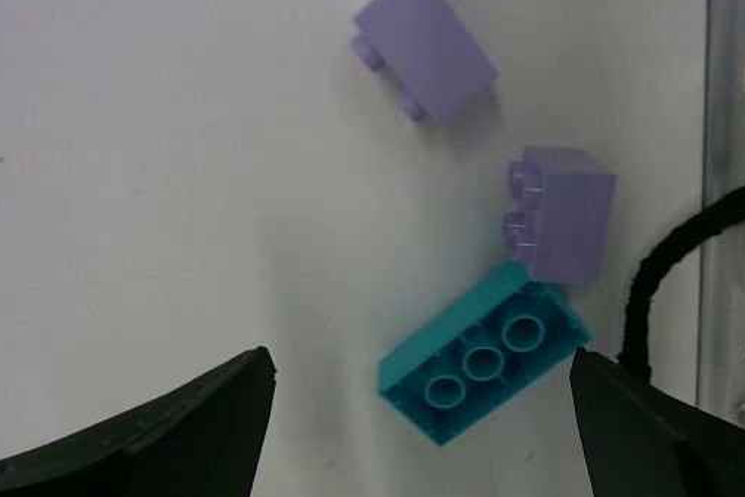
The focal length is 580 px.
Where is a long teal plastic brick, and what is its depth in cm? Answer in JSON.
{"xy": [506, 333], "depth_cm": 18.0}
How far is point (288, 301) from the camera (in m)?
0.192
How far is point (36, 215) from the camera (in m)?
0.173
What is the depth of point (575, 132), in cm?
17.5
